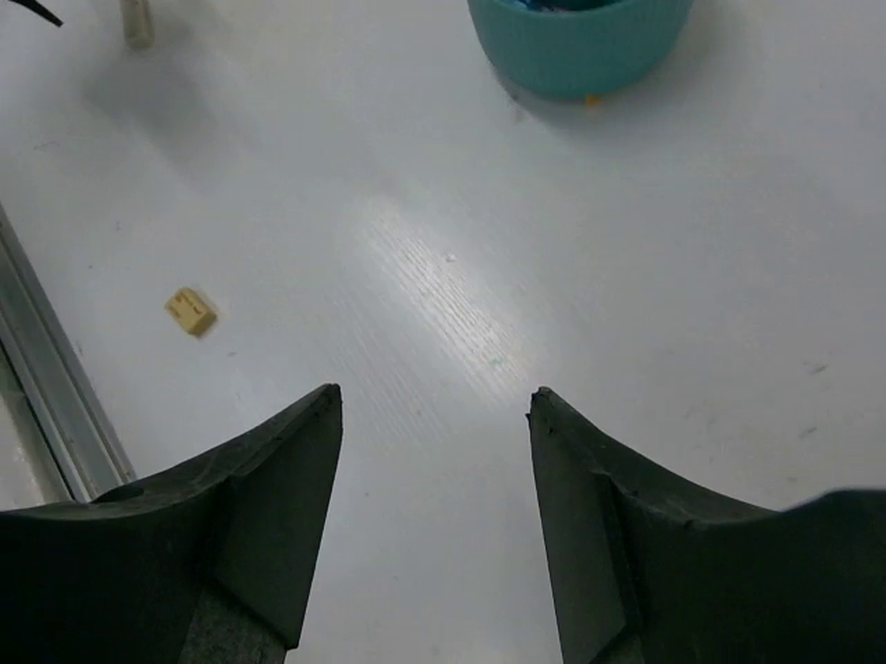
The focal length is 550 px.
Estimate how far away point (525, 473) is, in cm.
33.4
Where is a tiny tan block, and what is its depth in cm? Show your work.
Pixel: (186, 305)
Edges: (174, 294), (208, 329)
Size in pixels = √((208 − 174)² + (329 − 294)²) = 49 px
True size ≈ 3.7 cm
Distance from the camera = focal length × true size ÷ size in pixels = 550 × 3.7 ÷ 49 = 41.5 cm
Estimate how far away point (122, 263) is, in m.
0.437
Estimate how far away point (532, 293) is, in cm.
35.8
